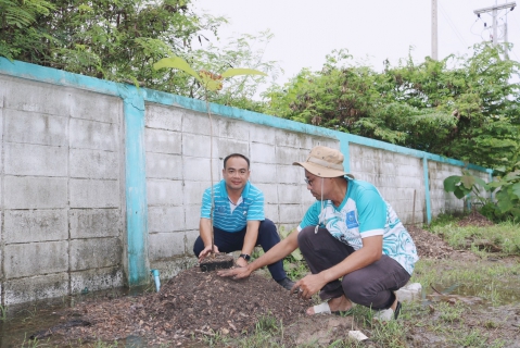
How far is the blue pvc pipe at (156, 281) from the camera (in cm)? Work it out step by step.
Opposite edges: (154, 269), (159, 291)
Real size: about 17.6 cm
Size in pixels = sqrt((159 - 154)^2 + (291 - 269)^2) = 23 px
Focal length: about 440 px
Distance from the camera = focal length * real size / size in pixels = 440 * 17.6 / 23 = 336.7 cm
